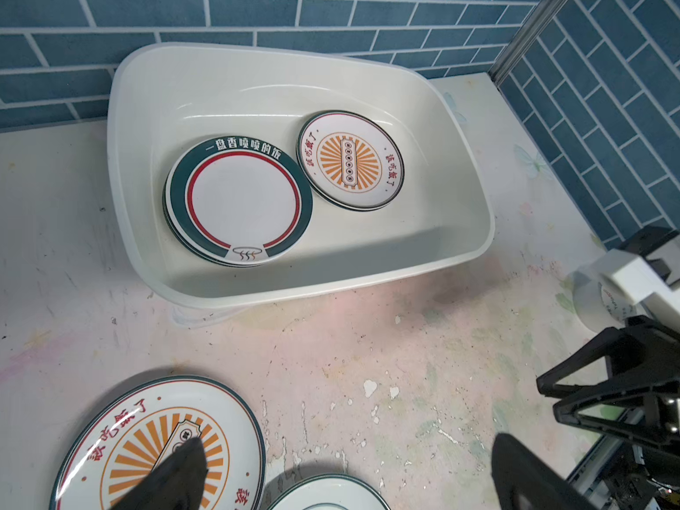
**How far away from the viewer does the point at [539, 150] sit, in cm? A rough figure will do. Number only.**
77

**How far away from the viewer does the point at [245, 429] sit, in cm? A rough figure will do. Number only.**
31

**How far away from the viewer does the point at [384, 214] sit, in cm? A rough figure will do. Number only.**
48

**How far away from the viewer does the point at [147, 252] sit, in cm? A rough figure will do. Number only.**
33

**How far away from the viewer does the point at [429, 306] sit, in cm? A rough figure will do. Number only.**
45

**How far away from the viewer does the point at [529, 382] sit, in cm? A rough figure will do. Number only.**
45

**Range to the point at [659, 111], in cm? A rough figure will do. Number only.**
57

